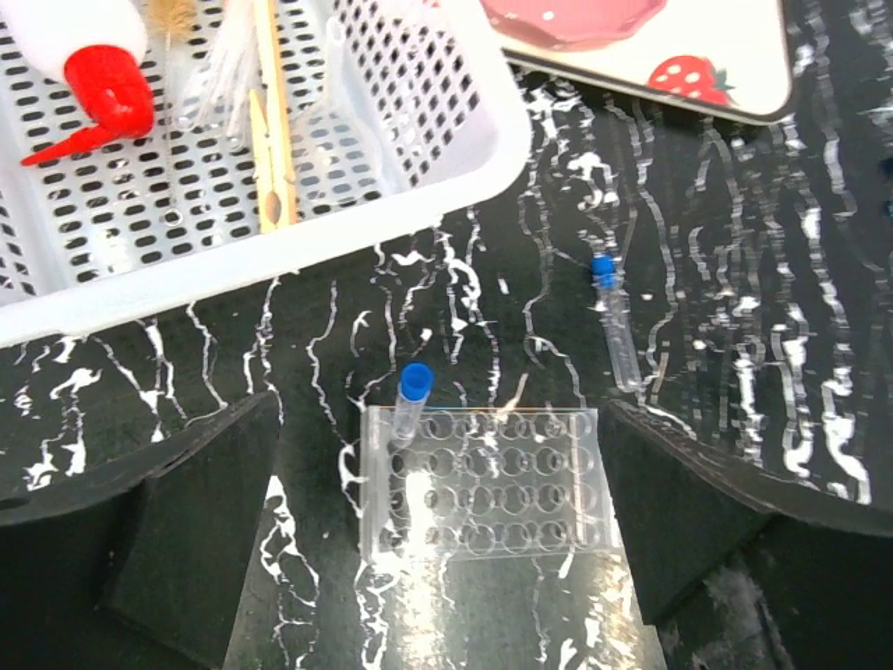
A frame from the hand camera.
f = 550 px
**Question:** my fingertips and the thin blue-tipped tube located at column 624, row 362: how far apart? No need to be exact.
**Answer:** 23cm

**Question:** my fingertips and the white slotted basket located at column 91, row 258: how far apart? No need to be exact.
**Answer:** 23cm

